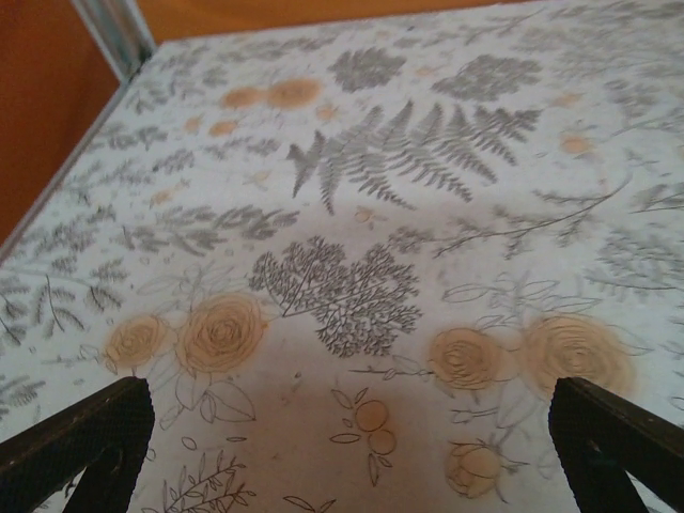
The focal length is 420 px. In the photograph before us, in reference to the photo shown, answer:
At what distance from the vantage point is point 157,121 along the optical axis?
31.2 centimetres

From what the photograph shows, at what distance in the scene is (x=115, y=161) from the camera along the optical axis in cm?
28.7

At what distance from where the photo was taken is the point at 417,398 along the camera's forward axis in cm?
15.7

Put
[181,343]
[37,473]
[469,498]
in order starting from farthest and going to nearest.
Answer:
1. [181,343]
2. [469,498]
3. [37,473]

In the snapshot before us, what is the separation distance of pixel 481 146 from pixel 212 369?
186 mm

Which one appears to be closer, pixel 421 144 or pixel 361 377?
pixel 361 377

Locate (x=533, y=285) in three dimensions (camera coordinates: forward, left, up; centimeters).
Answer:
(17.9, -8.2, -1.3)

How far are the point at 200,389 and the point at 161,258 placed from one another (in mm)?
83

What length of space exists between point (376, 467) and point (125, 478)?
8.7 centimetres

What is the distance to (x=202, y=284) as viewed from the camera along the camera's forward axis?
0.681 feet

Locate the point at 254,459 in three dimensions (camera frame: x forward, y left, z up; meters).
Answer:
(0.153, 0.032, -0.075)

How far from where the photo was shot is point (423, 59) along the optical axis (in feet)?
1.017

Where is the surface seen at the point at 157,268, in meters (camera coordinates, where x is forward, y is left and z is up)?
(0.219, 0.097, -0.007)

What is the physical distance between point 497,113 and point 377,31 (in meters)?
0.152

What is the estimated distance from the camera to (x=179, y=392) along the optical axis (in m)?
0.173

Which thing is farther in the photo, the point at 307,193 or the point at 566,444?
the point at 307,193

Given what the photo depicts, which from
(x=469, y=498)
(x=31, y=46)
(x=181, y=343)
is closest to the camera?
(x=469, y=498)

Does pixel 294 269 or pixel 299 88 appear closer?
pixel 294 269

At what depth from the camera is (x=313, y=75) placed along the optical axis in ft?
1.049

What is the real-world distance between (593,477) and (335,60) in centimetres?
32.3

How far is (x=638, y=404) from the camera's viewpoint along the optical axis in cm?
14.5

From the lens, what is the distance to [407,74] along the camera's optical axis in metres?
0.301

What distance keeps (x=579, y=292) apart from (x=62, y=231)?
0.921ft
